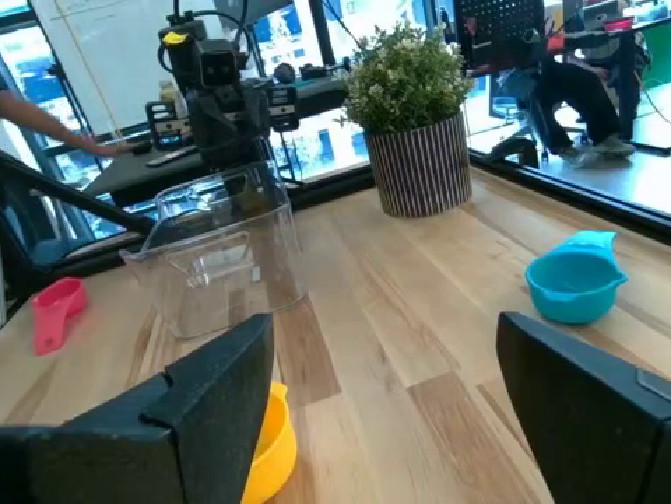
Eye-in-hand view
depth from camera for the spot at pixel (196, 41)
(Unit: inches)
Answer: From the lens, the spot at pixel (196, 41) is about 22.0 inches away.
depth from camera for the spot at pixel (344, 374)
(Unit: inches)
Answer: From the lens, the spot at pixel (344, 374) is about 14.1 inches away.
depth from camera for the spot at pixel (21, 42)
(Unit: inches)
Answer: From the lens, the spot at pixel (21, 42) is about 123.3 inches away.
depth from camera for the spot at pixel (548, 458)
(Unit: inches)
Answer: From the lens, the spot at pixel (548, 458) is about 3.3 inches away.
depth from camera for the spot at pixel (161, 284)
(Unit: inches)
Answer: From the lens, the spot at pixel (161, 284) is about 17.0 inches away.
depth from camera for the spot at pixel (441, 228)
(Unit: inches)
Answer: From the lens, the spot at pixel (441, 228) is about 21.8 inches away.
Let me know the depth of the spot at pixel (506, 368). (Unit: inches)
Answer: The camera is separated from the spot at pixel (506, 368) by 3.9 inches.
Say how far the spot at pixel (21, 42) is from the spot at pixel (548, 458). (Unit: inches)
Answer: Measured in 3D, the distance from the spot at pixel (21, 42) to the spot at pixel (548, 458) is 158.5 inches.
